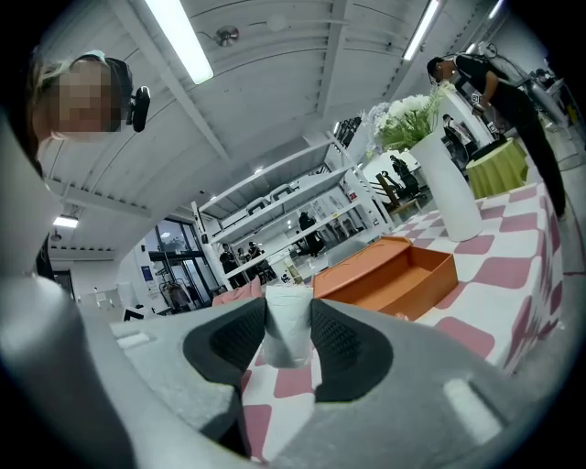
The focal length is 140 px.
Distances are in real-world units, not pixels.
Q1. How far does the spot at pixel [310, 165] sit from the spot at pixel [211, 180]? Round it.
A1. 1.7 meters

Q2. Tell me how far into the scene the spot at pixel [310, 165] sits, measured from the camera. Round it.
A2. 2.0 meters

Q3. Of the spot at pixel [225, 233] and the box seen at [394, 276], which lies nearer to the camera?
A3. The box seen at [394, 276]

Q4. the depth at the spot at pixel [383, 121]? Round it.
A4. 0.2 meters

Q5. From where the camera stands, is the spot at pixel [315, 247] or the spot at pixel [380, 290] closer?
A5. The spot at pixel [380, 290]

